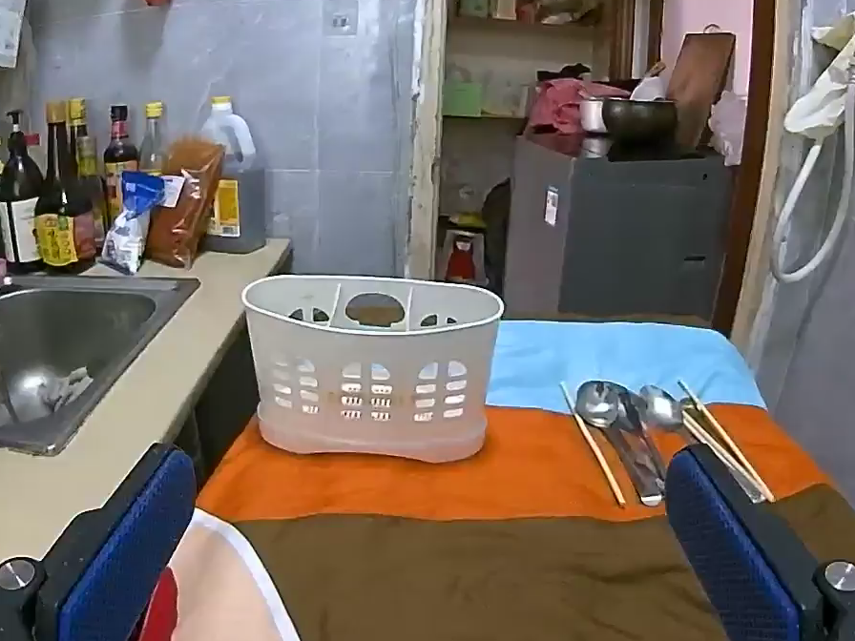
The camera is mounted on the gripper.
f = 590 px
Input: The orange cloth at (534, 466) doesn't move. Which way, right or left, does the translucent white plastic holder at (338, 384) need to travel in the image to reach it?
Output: right
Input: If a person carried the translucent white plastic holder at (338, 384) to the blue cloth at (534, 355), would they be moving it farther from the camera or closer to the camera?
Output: farther
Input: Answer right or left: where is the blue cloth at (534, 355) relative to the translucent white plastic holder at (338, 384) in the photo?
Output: right
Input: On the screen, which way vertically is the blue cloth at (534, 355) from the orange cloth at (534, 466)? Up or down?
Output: up
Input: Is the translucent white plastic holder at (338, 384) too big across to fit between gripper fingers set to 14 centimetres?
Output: yes
